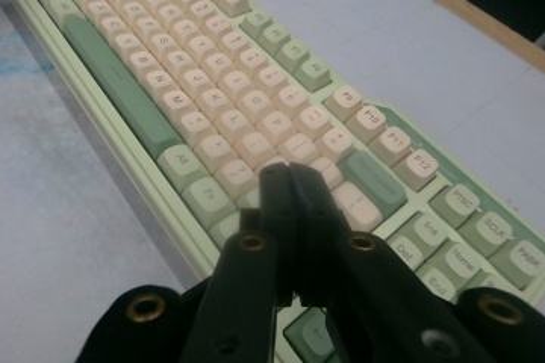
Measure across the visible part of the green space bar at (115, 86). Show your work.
True span ≈ 1.7 cm
Endpoints: (106, 94), (130, 75)
Apparent span = √((130 - 106)² + (94 - 75)²) = 31 px
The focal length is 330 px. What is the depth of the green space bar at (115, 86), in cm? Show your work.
Depth = focal length × true span / apparent span = 330 × 1.7 / 31 = 18.1 cm
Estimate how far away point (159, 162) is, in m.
0.167
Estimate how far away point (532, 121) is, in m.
0.278
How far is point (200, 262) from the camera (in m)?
0.144
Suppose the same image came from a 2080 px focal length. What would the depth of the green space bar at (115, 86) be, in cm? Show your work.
Depth = focal length × true span / apparent span = 2080 × 1.7 / 31 = 114.1 cm
